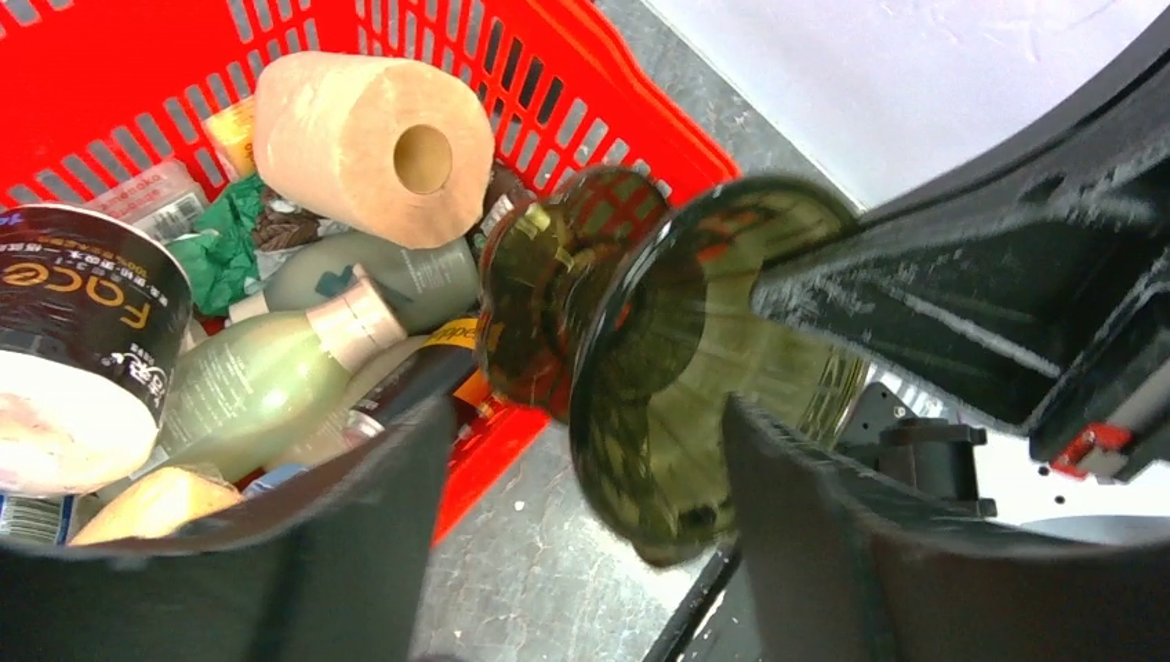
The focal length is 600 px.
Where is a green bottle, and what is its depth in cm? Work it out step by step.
Position in the image: (261, 378)
Endpoints: (222, 332), (295, 443)
Apparent size = √((295 − 222)² + (443 − 332)²) = 133 px
Real size ≈ 7.8 cm
Depth = focal length × real size / apparent size = 600 × 7.8 / 133 = 35.2 cm
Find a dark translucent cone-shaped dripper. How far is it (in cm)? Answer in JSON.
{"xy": [647, 323], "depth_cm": 20.0}
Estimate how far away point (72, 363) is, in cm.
24.7
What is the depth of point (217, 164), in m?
0.419
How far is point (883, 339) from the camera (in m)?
0.169
